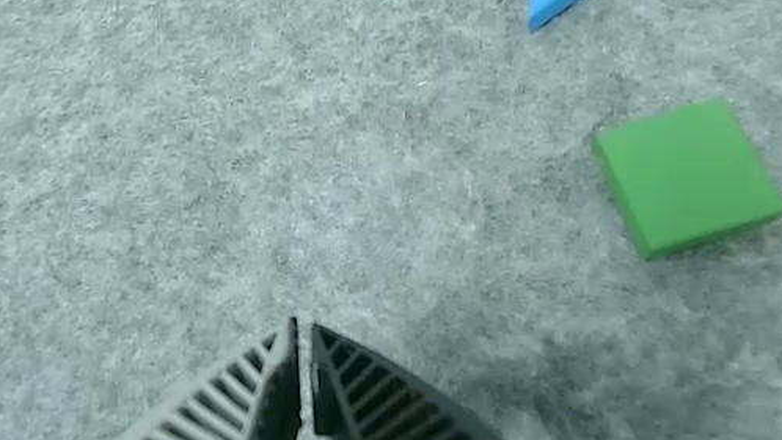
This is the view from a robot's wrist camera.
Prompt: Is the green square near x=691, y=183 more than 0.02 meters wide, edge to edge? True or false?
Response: true

